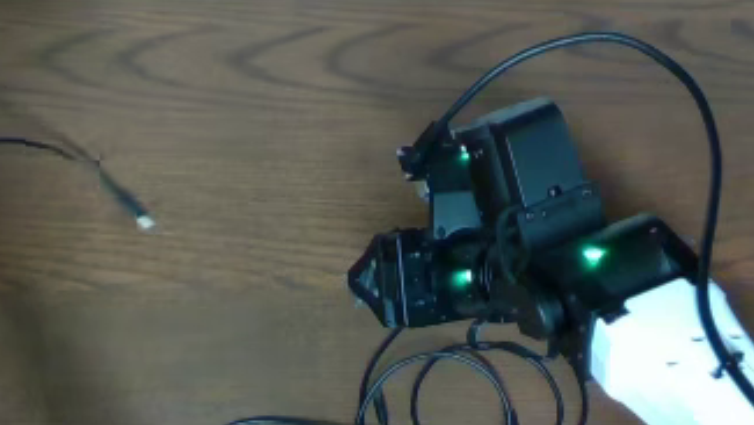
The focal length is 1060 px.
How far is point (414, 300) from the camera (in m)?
0.707
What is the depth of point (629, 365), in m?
0.529
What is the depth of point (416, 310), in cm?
70.8
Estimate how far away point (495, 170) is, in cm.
61.7
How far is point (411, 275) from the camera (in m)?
0.705
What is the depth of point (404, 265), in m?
0.702
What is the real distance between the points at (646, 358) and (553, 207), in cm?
12.2
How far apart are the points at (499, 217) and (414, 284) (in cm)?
9.4
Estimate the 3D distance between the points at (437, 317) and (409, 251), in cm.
4.9
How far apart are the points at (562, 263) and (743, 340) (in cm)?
9.7
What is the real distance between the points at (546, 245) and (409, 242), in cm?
11.7
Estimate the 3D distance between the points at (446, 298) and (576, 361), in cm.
14.3
